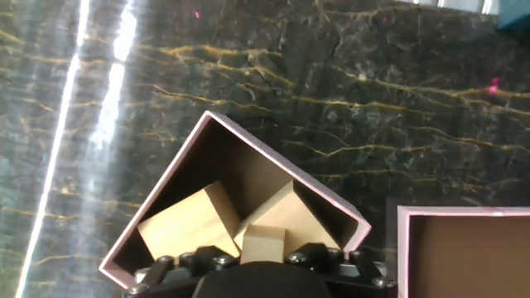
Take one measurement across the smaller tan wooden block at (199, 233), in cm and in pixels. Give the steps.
Physical size ≈ 7.5 cm
Opposite edges: (154, 258), (236, 214)
Size in the image = √((236 − 154)² + (258 − 214)²) = 93 px
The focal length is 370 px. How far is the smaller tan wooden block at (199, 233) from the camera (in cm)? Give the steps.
Depth = focal length × physical size / size in the image = 370 × 7.5 / 93 = 29.8 cm
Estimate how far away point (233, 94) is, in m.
0.34
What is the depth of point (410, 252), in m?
0.34
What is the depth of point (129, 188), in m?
0.35
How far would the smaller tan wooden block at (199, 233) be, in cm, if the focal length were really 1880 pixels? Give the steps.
Depth = focal length × physical size / size in the image = 1880 × 7.5 / 93 = 151.6 cm
